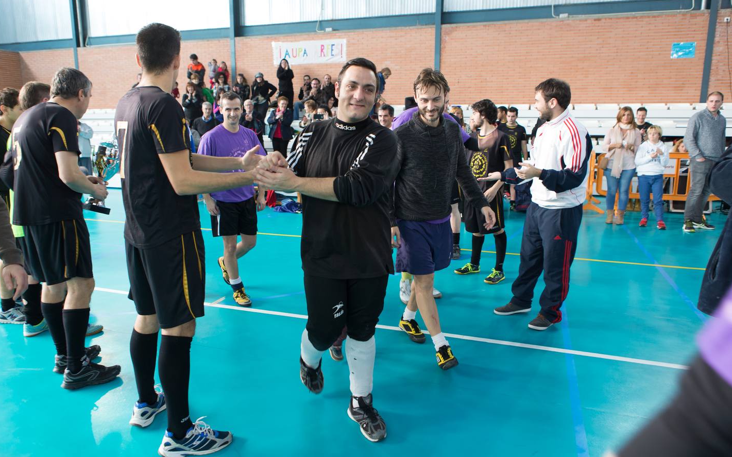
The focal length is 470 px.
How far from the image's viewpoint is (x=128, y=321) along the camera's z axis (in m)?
4.40

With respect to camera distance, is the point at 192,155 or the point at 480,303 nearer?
the point at 192,155

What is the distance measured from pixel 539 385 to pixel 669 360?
3.98 ft

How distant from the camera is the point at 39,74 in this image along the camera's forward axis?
2016 centimetres

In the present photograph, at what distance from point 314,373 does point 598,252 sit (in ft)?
18.1

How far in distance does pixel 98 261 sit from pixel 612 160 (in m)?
9.15

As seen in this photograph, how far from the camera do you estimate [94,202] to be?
12.2 feet

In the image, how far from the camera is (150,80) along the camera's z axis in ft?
7.75

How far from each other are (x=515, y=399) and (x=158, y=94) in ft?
9.24

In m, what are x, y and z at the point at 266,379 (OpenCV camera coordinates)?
(-0.71, 1.07, 3.35)

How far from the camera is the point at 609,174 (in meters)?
9.41

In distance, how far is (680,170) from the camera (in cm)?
1008

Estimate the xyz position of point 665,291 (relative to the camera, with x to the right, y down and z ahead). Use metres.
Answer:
(3.32, 0.70, 5.22)

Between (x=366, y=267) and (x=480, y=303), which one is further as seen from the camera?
(x=480, y=303)

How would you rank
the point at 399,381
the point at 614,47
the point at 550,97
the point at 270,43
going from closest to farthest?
1. the point at 399,381
2. the point at 550,97
3. the point at 614,47
4. the point at 270,43

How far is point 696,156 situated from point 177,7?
17.4 m

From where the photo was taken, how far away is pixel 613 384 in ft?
10.9

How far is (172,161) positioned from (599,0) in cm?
1509

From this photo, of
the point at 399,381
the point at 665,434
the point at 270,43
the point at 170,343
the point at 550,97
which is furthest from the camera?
the point at 270,43

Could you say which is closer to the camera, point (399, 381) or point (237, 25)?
point (399, 381)

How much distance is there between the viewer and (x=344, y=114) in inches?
99.7

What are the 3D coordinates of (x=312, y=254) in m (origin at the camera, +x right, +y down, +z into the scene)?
(-0.29, 0.14, 2.59)

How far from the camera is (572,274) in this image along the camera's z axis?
5.87m
